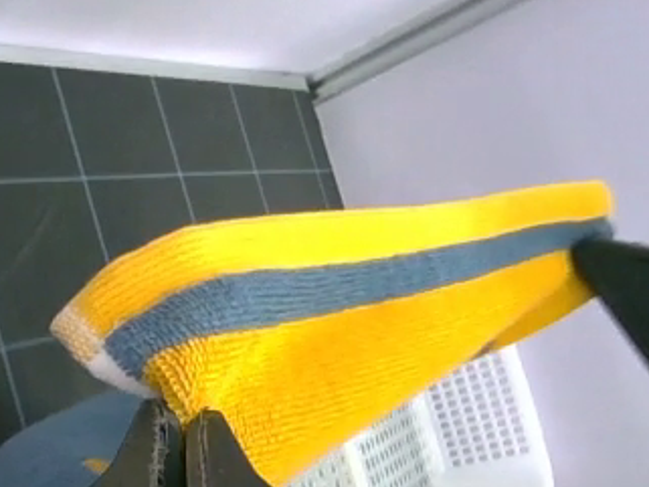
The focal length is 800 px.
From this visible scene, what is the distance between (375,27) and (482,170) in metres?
0.178

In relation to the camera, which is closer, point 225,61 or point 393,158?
point 225,61

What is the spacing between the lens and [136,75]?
63.7 centimetres

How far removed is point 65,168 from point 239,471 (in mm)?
483

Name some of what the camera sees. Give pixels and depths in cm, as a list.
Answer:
- yellow towel (360, 314): 18.6 cm
- basket (441, 445): 84.8 cm

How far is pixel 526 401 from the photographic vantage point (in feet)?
2.706

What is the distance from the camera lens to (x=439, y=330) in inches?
8.48

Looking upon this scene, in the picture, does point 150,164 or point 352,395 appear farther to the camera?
point 150,164

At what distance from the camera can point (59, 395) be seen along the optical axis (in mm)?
483

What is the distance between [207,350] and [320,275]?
44 mm

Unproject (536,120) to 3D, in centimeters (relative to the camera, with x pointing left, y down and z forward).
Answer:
(-19.8, -11.5, 80.7)

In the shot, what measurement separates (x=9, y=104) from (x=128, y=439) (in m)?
0.464

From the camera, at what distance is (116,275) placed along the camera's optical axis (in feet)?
0.470

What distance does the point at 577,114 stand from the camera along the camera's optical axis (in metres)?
0.788

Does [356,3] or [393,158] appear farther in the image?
[393,158]

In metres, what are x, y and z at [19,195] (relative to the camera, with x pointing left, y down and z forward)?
(0.200, -0.033, 0.504)

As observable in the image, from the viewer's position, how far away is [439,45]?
2.770 ft

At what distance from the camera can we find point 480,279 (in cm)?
24.4
